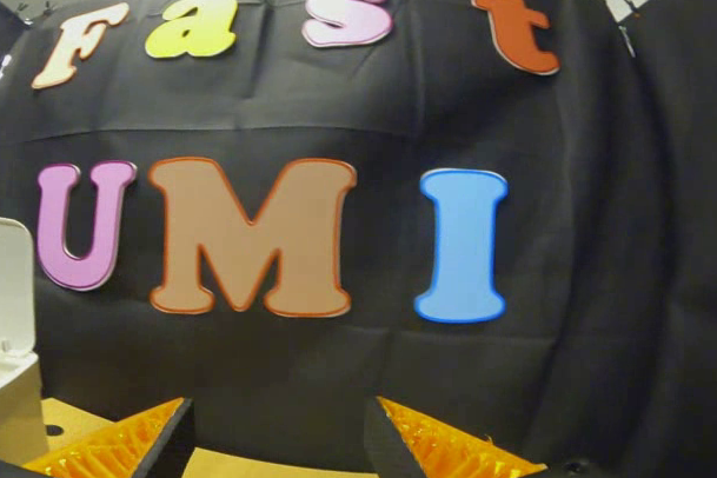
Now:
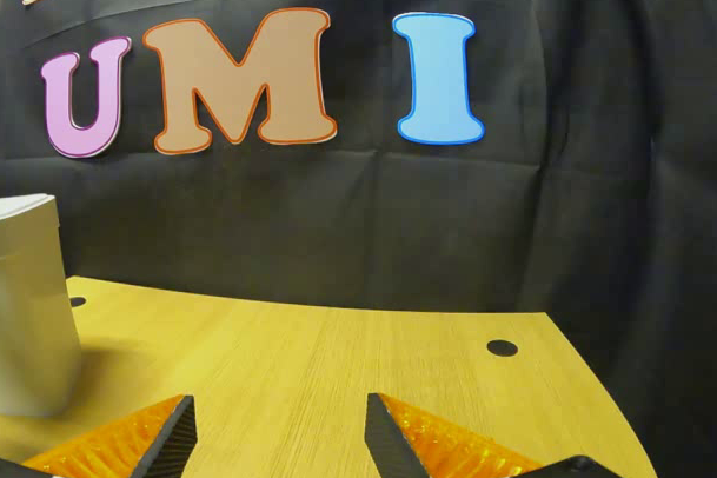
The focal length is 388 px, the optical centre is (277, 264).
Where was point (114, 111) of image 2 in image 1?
[111, 247]
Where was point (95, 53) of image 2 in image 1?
[97, 174]
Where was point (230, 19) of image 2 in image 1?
[246, 162]
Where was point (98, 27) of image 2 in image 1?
[104, 141]
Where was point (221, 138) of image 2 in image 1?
[224, 303]
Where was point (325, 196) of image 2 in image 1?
[330, 373]
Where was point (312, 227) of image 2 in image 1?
[313, 404]
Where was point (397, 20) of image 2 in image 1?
[426, 178]
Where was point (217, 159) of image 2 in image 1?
[218, 322]
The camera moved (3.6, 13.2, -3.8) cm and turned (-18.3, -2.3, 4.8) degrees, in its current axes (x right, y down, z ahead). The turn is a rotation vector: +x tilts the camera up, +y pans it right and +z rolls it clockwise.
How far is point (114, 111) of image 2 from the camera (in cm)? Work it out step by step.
In image 1: (111, 247)
Lens distortion: too large to triangulate
Estimated depth ≈ 70.8 cm
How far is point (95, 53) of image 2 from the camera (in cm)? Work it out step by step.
In image 1: (97, 174)
Lens distortion: too large to triangulate
Estimated depth ≈ 66.6 cm
